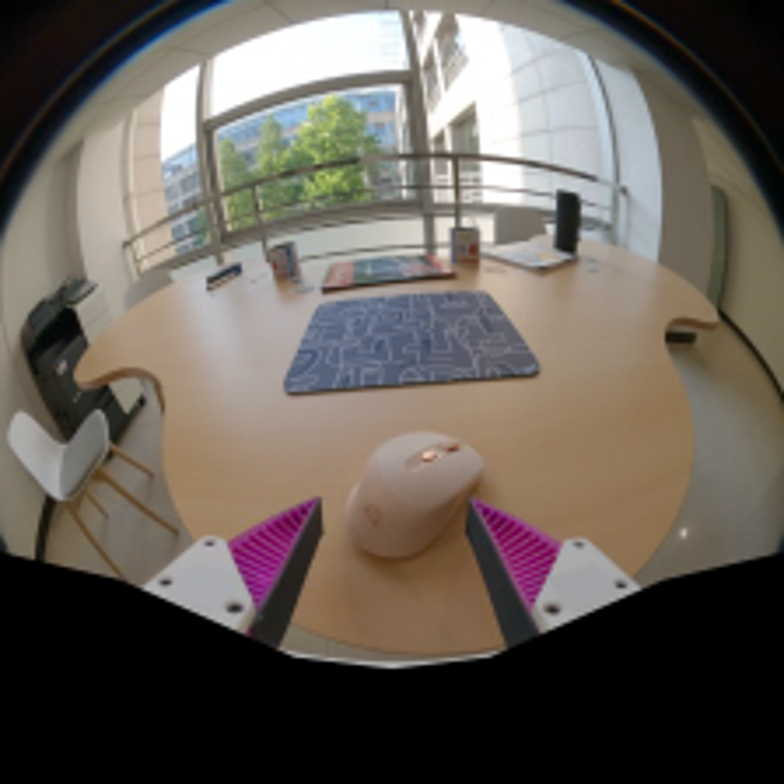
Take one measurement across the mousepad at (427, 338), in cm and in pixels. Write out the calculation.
Actual size ≈ 30.0 cm
Edge pixels: (299, 348), (516, 332)
Size in pixels = √((516 - 299)² + (348 - 332)²) = 218 px
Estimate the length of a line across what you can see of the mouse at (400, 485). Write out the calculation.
Actual size ≈ 6.5 cm
Edge pixels: (367, 460), (446, 519)
Size in pixels = √((446 - 367)² + (519 - 460)²) = 99 px
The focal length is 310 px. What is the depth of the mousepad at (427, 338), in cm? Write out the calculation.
Distance from the camera = focal length · actual size / size in pixels = 310 · 30.0 / 218 = 42.7 cm
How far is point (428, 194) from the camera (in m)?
1.716
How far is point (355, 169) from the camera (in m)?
1.616
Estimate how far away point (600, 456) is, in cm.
22.7
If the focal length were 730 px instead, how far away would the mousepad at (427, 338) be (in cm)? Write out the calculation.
Distance from the camera = focal length · actual size / size in pixels = 730 · 30.0 / 218 = 100.5 cm
